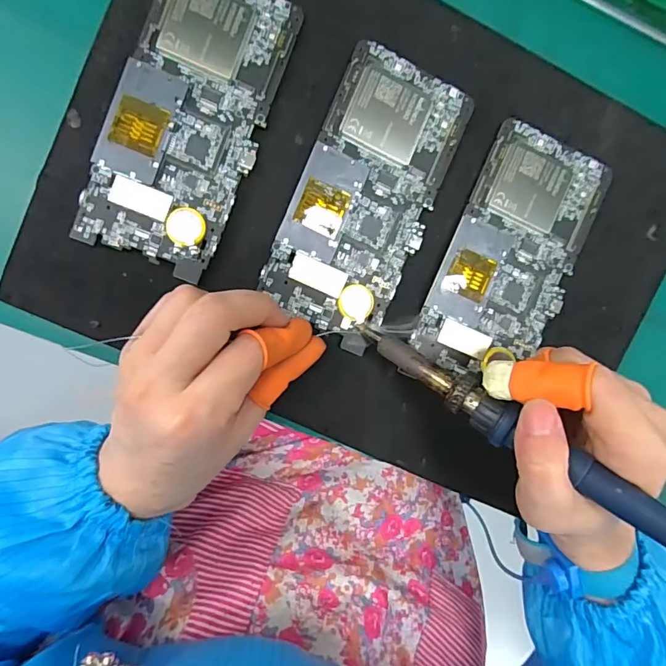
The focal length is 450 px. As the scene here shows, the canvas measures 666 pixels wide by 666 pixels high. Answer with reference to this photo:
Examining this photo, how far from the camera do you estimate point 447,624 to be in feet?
1.196

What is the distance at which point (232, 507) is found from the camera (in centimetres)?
34.2

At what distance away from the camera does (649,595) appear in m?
0.239

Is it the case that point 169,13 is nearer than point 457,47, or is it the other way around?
point 169,13

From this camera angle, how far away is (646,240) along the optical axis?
271 mm

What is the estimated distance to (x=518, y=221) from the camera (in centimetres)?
25.8

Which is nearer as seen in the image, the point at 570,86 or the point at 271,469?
the point at 570,86

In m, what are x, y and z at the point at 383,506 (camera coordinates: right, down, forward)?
(0.043, 0.148, 0.386)

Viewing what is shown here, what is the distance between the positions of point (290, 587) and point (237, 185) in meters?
0.262

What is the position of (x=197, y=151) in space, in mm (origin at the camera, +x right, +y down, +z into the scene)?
(-71, -95, 237)

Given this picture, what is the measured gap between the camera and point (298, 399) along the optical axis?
0.845 ft

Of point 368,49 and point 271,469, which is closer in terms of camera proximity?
point 368,49

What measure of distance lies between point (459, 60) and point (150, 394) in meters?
0.238

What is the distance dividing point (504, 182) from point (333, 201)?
0.098 meters

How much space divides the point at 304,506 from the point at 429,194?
0.833ft

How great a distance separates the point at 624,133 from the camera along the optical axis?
10.38 inches

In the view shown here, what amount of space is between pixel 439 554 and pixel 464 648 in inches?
2.76

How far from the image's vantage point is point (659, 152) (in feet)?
0.877

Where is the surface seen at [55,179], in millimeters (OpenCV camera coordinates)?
(-146, -81, 237)

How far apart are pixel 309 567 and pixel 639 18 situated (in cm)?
40.7

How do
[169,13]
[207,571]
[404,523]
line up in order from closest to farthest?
[169,13] → [207,571] → [404,523]

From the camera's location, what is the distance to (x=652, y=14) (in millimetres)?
262

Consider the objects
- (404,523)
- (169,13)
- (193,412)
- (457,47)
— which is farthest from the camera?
(404,523)
